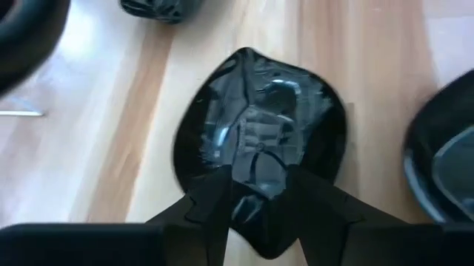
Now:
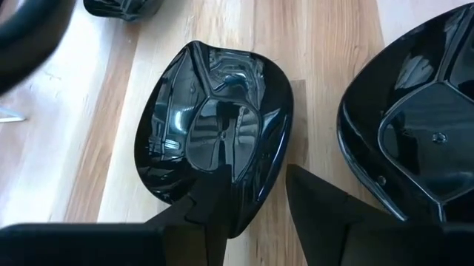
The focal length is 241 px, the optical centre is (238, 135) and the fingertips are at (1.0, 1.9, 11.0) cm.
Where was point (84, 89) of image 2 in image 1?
[109, 89]
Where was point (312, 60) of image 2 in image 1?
[361, 84]
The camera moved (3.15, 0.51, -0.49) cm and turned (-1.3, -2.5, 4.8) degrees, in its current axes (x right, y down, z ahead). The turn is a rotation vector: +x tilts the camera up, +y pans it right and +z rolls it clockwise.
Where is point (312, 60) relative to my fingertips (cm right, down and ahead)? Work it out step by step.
In image 1: (361, 84)
Lens distortion: small
Without the rotation = (361, 84) rotated by (1.3, 2.5, -4.8) degrees = (370, 66)
Parallax in x = 370 − 312 = 58 px
Pixels from centre = 370 − 238 = 132 px
Depth = (focal length × move right − pixels from centre × move ahead) ÷ parallax = (241 × 3.15 − 132 × (-0.49)) ÷ 58 = (759.15 − (-64.68)) ÷ 58 = 823.83 ÷ 58 = 14.2 cm
Right of the camera = (x − centre x) × depth ÷ focal length = (312 − 238) × 14.2 ÷ 241 = 4.4 cm
Down from the camera = (y − centre y) × depth ÷ focal length = (60 − 135) × 14.2 ÷ 241 = -4.4 cm
From the fingertips = (right, down, depth) − fingertips = (4.4, -4.4, 14.2) − (1.0, 1.9, 11.0) = (3.4, -6.3, 3.2) cm
Between the fingers? no
